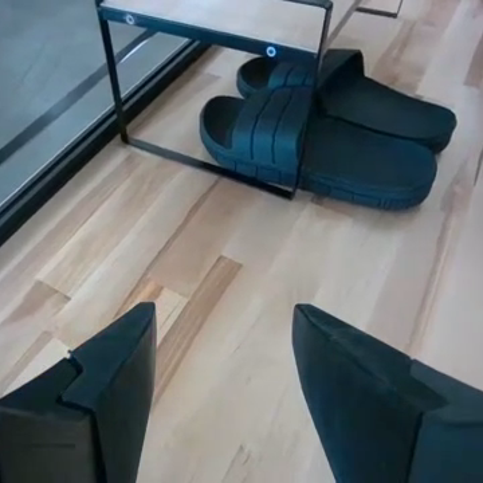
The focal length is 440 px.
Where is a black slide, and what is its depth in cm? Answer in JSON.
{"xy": [365, 168], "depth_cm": 39.3}
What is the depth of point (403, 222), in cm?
38.3
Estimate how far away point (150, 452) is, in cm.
30.8
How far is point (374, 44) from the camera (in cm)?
55.5
